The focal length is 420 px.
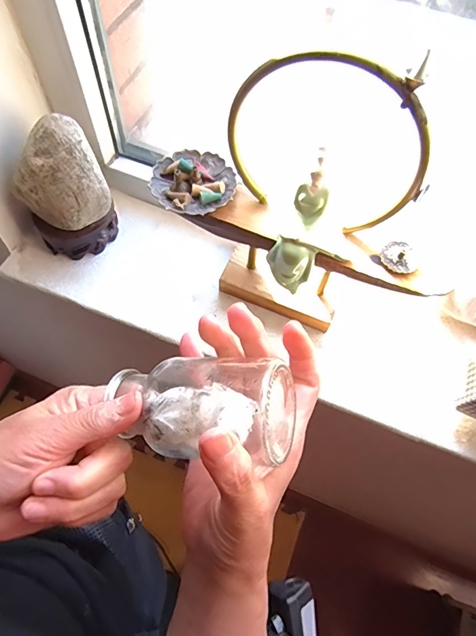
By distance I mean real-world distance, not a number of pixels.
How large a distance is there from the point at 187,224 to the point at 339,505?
1.25 metres

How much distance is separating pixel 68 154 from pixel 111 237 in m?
0.13

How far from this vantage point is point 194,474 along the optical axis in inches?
10.69

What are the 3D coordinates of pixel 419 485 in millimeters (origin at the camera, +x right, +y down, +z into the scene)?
(562, 520, 1296)

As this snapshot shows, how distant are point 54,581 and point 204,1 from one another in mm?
1164

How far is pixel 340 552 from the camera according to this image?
4.526 ft

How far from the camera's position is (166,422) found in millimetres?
222

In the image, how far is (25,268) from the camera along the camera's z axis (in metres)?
0.48

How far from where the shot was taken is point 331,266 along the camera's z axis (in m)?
0.39

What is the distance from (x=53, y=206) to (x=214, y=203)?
0.548 feet

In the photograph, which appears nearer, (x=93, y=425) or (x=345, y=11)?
(x=93, y=425)

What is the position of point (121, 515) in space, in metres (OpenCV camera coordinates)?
(-0.121, 0.205, 0.433)

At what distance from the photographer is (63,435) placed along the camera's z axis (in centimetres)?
22.5

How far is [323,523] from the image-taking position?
1438 mm

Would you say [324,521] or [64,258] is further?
[324,521]

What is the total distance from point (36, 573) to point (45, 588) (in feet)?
0.05

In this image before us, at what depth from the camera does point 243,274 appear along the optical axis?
1.562 ft

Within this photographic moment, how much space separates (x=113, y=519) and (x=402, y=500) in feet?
3.81

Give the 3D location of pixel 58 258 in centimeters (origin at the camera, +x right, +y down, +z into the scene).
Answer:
(-21.3, -7.1, 49.6)

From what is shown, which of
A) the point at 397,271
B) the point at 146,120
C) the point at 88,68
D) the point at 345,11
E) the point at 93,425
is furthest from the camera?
the point at 345,11

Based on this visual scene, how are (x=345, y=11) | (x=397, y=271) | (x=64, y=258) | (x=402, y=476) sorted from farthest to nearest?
(x=402, y=476) > (x=345, y=11) > (x=64, y=258) > (x=397, y=271)

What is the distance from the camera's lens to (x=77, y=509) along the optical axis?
0.738 feet

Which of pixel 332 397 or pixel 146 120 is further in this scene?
pixel 146 120
